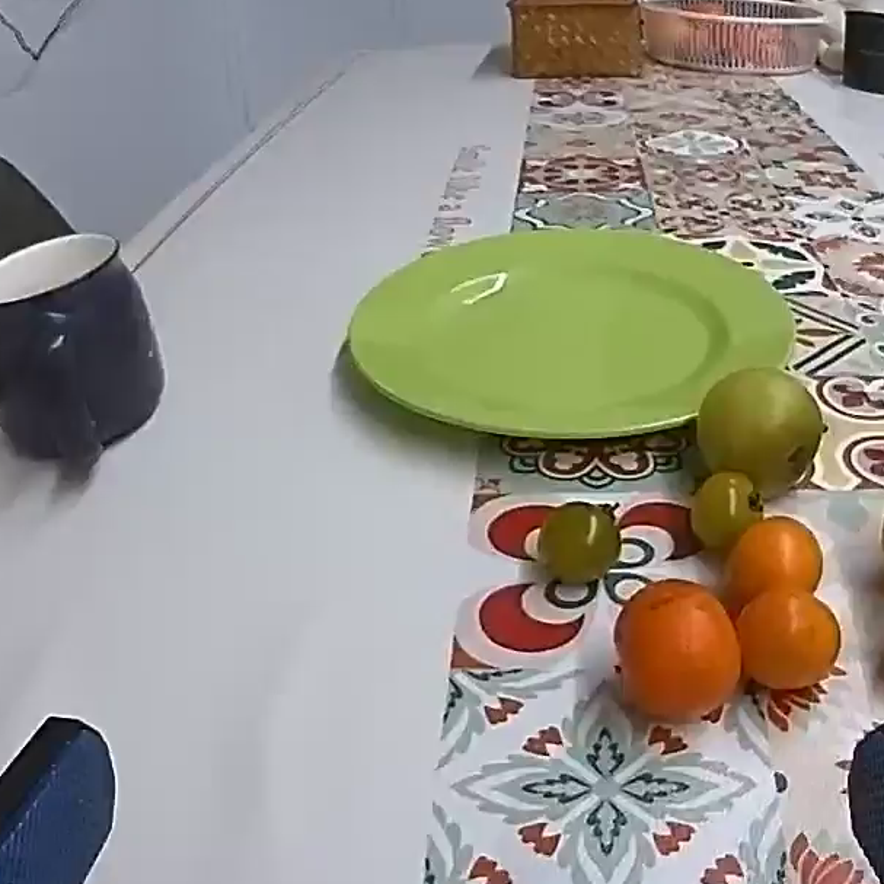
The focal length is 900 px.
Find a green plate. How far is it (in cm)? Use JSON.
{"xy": [559, 334], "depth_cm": 44.6}
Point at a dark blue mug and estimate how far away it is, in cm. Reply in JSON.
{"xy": [66, 347], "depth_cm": 34.7}
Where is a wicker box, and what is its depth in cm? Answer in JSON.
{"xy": [567, 25], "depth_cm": 95.0}
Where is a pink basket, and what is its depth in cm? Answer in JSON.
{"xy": [689, 31], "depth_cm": 99.0}
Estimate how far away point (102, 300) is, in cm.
37.0
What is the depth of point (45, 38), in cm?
117.1
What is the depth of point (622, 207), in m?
0.608
